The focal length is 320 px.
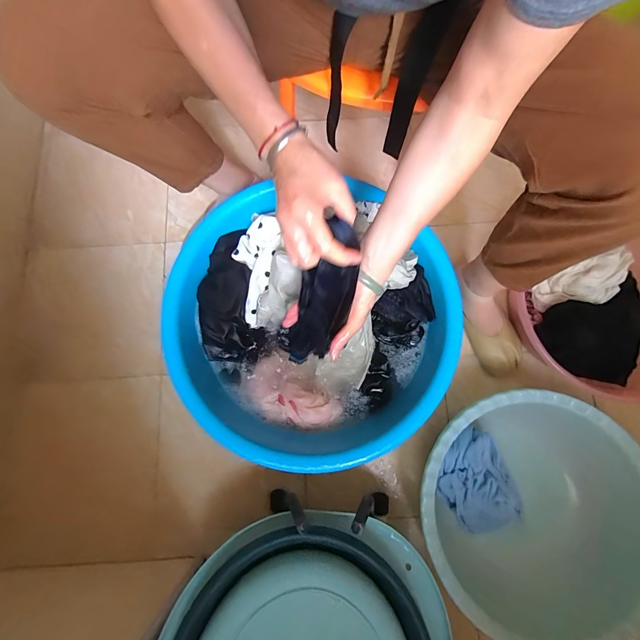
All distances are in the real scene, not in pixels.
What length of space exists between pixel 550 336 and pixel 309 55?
639 mm

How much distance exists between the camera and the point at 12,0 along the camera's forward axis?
0.286 meters

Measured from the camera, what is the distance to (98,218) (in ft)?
2.426

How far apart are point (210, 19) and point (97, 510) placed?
0.791 metres

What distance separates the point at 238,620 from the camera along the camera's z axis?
434 millimetres

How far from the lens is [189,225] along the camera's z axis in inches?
29.26

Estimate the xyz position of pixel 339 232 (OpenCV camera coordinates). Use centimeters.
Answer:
(2.0, -9.3, 33.0)

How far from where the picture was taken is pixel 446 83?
0.299m

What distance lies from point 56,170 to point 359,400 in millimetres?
885

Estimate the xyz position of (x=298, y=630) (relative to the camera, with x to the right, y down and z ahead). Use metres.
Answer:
(-0.027, 0.377, 0.431)

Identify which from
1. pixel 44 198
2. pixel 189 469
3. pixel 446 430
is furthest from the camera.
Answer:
pixel 44 198

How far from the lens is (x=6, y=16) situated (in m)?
0.287

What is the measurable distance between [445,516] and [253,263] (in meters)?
0.598

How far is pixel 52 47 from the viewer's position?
0.307 m

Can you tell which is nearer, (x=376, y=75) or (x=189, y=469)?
(x=376, y=75)

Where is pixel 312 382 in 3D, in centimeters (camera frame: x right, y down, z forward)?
(-1.5, 11.3, 62.4)

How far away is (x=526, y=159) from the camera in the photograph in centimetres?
33.4

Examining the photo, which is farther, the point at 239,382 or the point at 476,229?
the point at 476,229

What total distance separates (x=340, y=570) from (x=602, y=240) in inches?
20.41

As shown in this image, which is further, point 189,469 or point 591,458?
point 189,469

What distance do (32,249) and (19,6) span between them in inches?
23.84

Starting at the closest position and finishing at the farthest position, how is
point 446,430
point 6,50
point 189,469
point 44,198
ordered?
point 6,50
point 446,430
point 189,469
point 44,198

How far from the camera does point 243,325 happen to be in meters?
0.609
